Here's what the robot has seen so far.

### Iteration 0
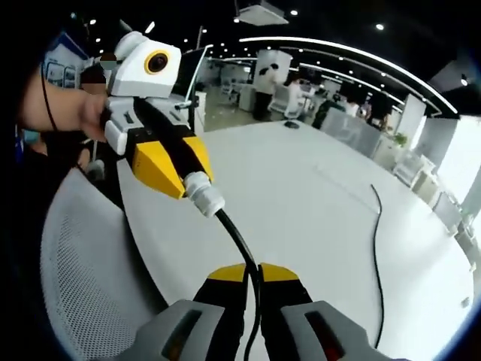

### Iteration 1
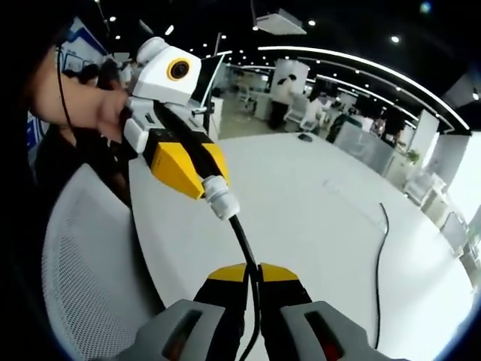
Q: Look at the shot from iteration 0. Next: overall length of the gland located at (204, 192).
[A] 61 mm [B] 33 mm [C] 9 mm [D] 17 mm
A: [B] 33 mm
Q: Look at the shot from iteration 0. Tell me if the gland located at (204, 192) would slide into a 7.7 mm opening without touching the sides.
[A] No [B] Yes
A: [A] No
